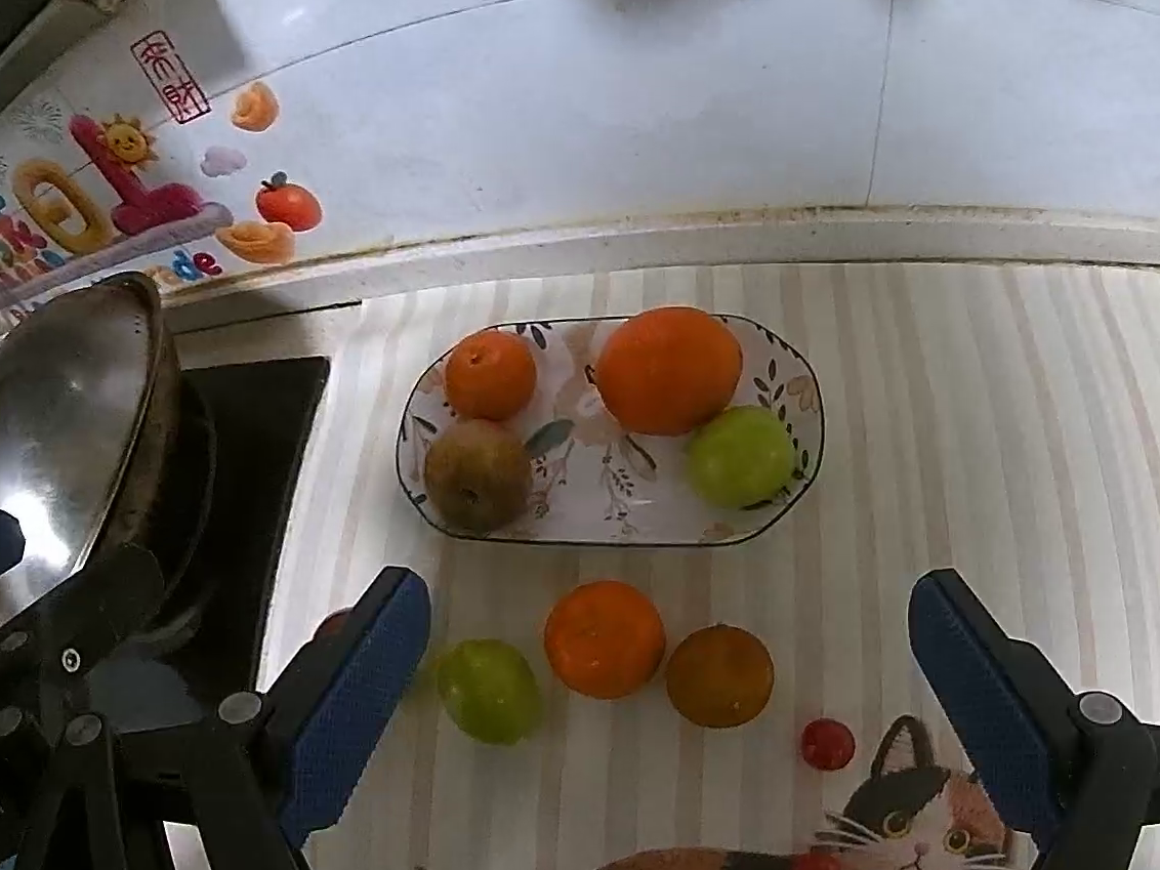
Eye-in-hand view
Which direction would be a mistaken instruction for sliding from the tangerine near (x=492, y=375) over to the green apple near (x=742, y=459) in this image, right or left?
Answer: left
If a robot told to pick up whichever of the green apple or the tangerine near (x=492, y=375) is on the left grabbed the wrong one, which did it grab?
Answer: the green apple
